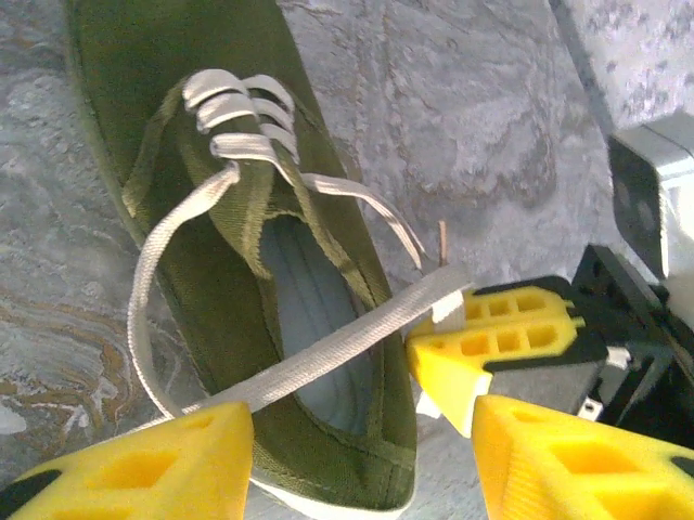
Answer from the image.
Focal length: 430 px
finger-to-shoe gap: 11.6 cm
